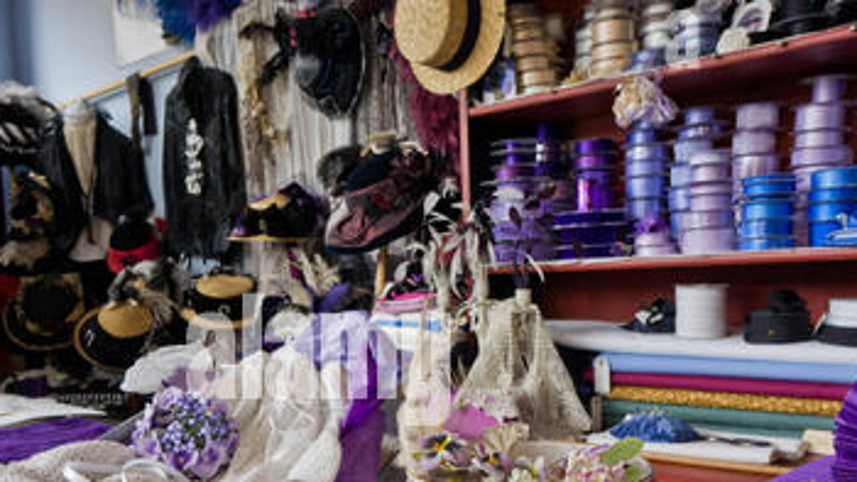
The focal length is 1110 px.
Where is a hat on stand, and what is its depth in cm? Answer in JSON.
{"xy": [45, 311], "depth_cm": 380.3}
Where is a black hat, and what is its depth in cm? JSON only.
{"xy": [8, 123], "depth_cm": 365.1}
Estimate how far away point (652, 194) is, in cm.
251.4
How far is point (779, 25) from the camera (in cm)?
225.1
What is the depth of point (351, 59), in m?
3.12
